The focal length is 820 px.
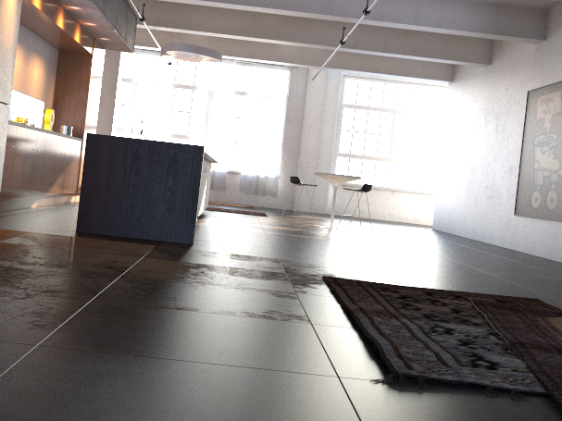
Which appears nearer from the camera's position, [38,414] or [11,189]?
[38,414]

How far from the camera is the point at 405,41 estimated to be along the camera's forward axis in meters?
16.1

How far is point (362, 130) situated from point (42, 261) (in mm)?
17302

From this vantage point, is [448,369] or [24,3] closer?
[448,369]

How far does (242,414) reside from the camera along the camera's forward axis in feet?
7.94

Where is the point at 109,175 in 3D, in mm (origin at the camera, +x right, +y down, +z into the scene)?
(-1657, -341, 7882)

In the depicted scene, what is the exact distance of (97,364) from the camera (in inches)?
111

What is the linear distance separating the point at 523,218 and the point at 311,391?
451 inches

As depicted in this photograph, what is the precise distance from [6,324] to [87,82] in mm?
10503

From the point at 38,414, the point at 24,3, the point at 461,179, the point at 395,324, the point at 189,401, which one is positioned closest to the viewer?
the point at 38,414

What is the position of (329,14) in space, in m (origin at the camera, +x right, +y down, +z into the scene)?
(0.78, -3.17, 13.16)

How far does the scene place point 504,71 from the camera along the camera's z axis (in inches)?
604

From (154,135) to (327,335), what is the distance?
714 inches

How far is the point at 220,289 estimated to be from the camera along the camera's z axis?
502 cm

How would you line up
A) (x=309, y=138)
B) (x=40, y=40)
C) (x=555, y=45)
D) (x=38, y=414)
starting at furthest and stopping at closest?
(x=309, y=138) → (x=555, y=45) → (x=40, y=40) → (x=38, y=414)

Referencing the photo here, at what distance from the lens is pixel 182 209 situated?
7.94m

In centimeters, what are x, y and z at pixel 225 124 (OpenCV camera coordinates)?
(-147, -227, 2153)

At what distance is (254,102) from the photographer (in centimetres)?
2160

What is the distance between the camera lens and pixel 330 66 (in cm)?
1892

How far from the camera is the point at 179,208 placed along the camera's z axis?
26.0 feet

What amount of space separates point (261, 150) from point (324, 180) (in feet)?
6.10

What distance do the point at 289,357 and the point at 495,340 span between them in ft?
4.44

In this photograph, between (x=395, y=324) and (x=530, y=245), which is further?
(x=530, y=245)
